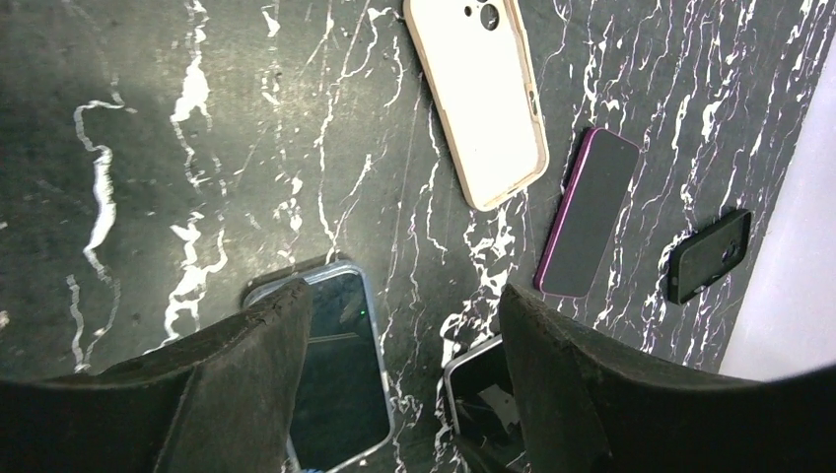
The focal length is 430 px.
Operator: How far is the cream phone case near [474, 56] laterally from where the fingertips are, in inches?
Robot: Estimate: 1.7 inches right.
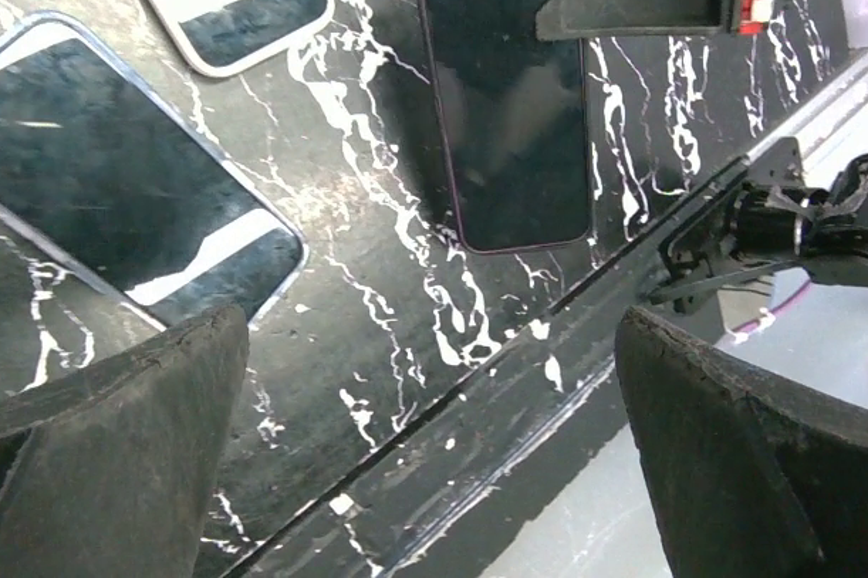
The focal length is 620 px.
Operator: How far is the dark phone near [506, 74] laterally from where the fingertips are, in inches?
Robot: Estimate: 1.4 inches right.
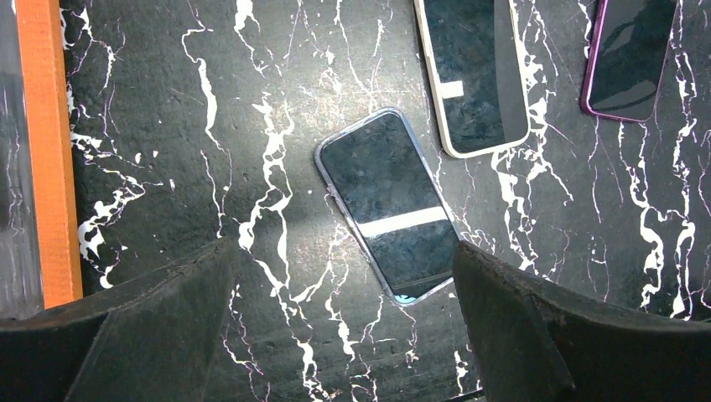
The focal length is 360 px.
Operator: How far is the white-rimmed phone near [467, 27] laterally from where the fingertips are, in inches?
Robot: Estimate: 3.7 inches right.
